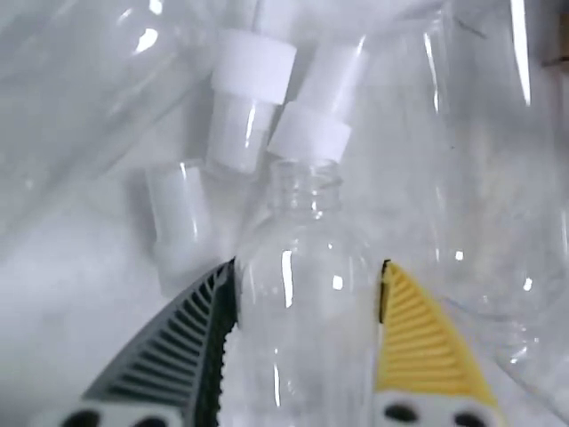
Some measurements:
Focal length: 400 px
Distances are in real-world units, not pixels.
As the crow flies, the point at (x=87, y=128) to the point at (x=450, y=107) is 13.1 centimeters.
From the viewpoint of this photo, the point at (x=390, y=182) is 15.2 centimeters away.
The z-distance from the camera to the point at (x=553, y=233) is 16.3 centimeters.
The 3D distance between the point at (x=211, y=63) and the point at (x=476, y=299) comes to 13.7 centimeters.
